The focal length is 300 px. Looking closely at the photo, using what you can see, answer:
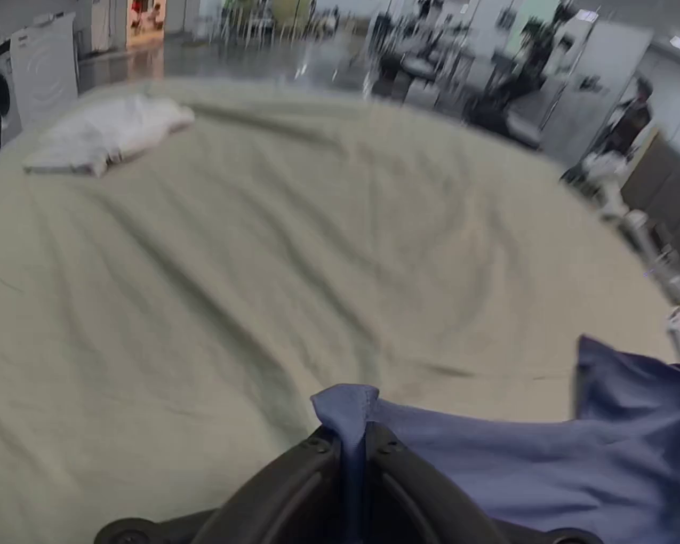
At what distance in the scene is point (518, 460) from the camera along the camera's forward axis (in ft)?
0.573

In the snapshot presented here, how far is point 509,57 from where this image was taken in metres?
2.369

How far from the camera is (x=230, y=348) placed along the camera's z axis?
0.209 m

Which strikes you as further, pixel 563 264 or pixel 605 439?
pixel 563 264

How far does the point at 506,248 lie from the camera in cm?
37.5

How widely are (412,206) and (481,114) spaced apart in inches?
93.69

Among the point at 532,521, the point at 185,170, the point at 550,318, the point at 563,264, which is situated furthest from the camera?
the point at 563,264

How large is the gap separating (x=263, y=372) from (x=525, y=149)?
2.818 m

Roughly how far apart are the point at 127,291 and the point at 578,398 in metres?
0.453

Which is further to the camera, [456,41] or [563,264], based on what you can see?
[456,41]

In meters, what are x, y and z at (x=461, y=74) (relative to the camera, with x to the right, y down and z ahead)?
(1.565, -2.687, 3.308)

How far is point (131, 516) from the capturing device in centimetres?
11.5

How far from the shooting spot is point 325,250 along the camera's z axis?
29.5 cm

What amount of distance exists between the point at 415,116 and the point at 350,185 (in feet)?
1.560

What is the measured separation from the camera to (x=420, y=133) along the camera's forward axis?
2.022 ft

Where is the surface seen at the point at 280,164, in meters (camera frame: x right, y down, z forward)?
(-0.081, -0.146, 0.391)

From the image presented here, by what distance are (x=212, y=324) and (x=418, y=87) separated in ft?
11.367

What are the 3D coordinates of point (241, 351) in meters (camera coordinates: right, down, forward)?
(-0.072, 0.057, 0.209)

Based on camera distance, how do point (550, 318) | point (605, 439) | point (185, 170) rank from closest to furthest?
point (605, 439)
point (550, 318)
point (185, 170)

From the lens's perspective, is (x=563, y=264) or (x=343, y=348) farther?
(x=563, y=264)

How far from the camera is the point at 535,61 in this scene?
5.751 feet

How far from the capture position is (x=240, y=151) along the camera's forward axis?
0.400m

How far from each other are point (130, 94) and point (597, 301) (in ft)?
3.591
